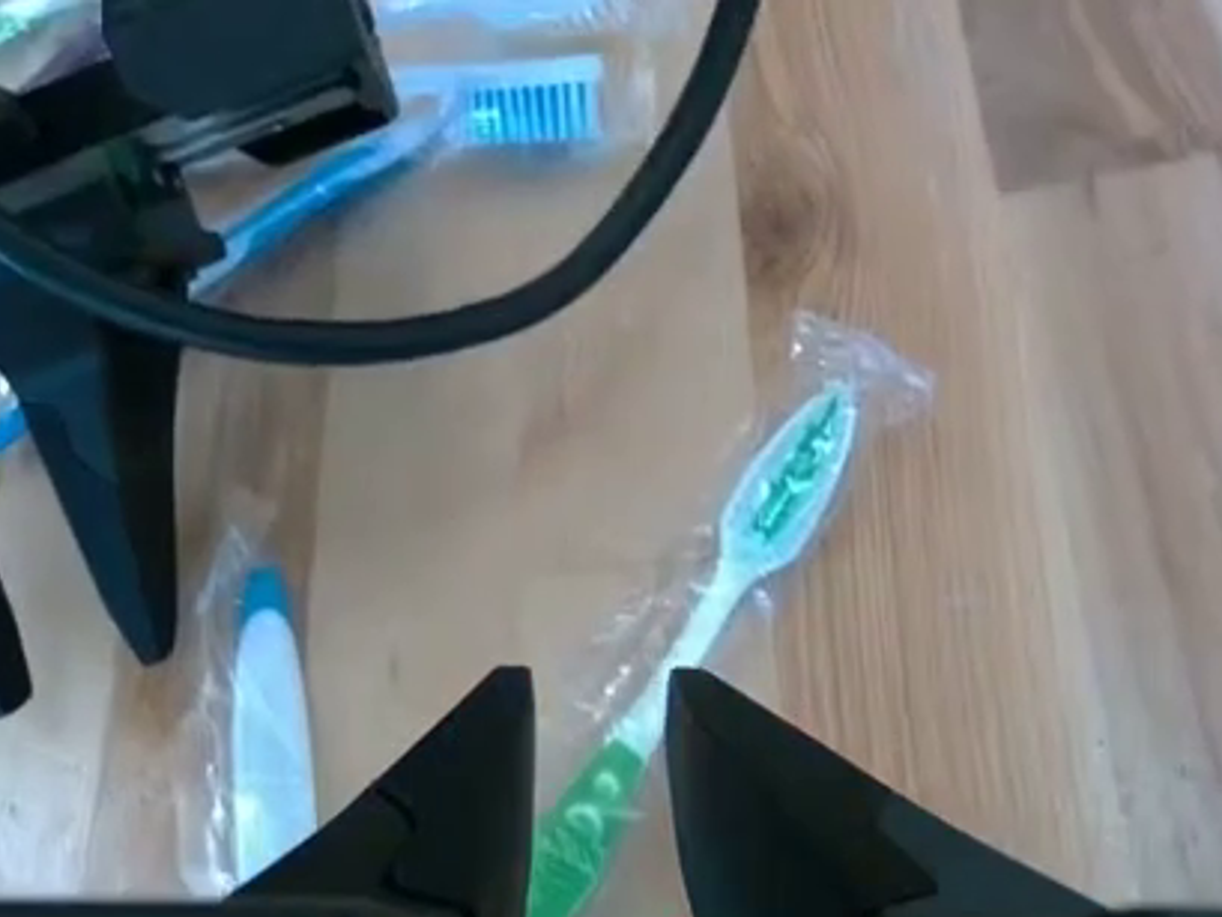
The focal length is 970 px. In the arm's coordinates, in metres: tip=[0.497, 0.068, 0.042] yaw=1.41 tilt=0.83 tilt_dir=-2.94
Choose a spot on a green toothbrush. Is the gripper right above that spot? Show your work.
Green toothbrush: at (715, 613)
Where the gripper would land: (690, 773)
Error right in the picture ≈ 0.006 m
Error up in the picture ≈ 0.025 m
Picture right, in the arm's axes = (cos(yaw), sin(yaw)) = (cos(1.41), sin(1.41)) = (0.160, 0.987)
Picture up, in the arm's axes = (-sin(yaw), cos(yaw)) = (-0.987, 0.160)
Move = error right × picture right + error up × picture up = 0.006 × (0.160, 0.987) + 0.025 × (-0.987, 0.160) = (-0.024, 0.010) m
New position = tip + move = (0.497, 0.068) + (-0.024, 0.010) = (0.473, 0.078) m
Length of the move = √((-0.024)² + 0.010²) = 0.026 m
Lined up (within 0.02 m)? 0.026 ≥ 0.02, so no
